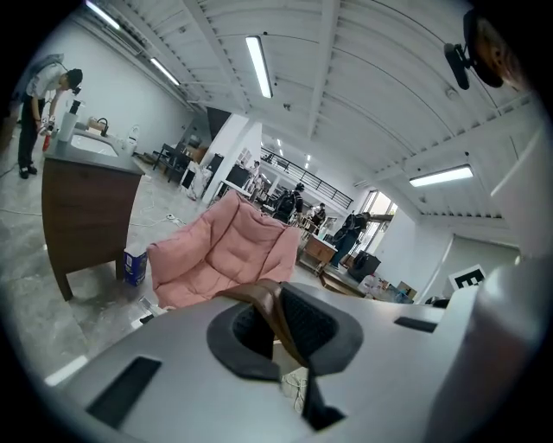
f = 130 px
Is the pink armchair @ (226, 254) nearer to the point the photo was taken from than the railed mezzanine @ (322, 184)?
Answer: Yes
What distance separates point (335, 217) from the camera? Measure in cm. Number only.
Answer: 530.1
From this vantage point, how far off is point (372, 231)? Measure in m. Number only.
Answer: 4.470
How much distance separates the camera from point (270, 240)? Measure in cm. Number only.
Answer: 90.1
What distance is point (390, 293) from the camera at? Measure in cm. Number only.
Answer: 197.3
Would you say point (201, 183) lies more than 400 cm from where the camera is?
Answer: No
